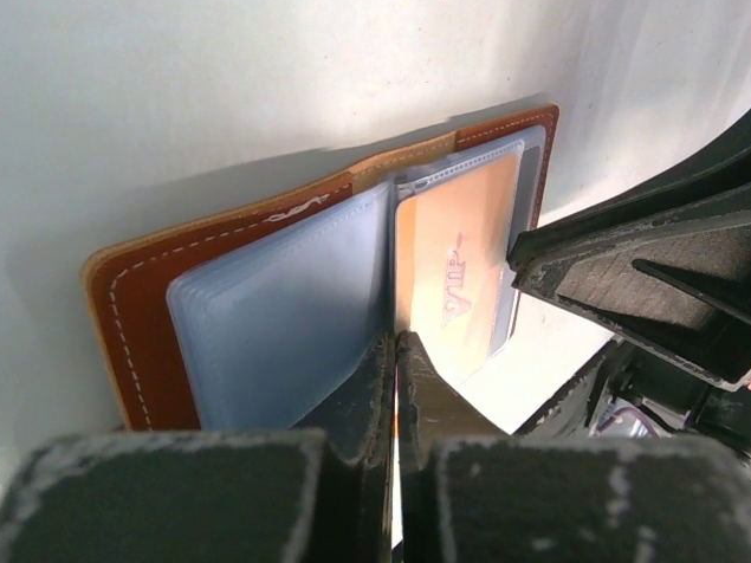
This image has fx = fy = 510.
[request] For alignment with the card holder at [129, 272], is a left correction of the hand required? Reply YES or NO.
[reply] YES.
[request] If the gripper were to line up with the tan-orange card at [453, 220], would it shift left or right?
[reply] That's right.
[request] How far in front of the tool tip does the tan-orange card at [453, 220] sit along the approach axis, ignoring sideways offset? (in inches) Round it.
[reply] About 1 inch along the axis.
